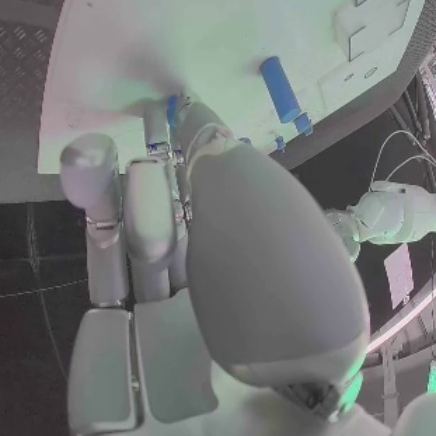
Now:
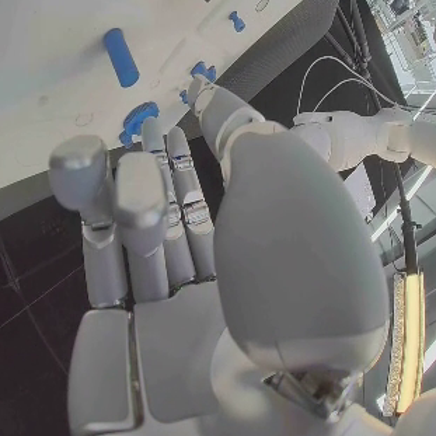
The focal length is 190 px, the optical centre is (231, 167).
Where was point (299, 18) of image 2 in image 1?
[381, 89]
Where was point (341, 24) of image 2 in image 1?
[404, 98]
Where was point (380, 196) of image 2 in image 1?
[423, 279]
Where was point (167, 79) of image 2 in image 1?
[273, 120]
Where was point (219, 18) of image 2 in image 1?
[338, 77]
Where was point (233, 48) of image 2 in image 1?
[330, 105]
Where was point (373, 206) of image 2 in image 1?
[411, 289]
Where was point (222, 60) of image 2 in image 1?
[317, 115]
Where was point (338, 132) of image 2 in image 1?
[409, 205]
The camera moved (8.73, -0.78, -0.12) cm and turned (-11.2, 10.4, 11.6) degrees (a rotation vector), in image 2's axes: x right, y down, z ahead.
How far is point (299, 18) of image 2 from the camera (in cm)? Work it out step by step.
Match in image 1: (381, 89)
Lens distortion: too large to triangulate
Estimated depth ≈ 35.5 cm
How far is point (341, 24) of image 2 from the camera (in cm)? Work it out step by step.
Match in image 1: (404, 98)
Lens distortion: too large to triangulate
Estimated depth ≈ 63.4 cm
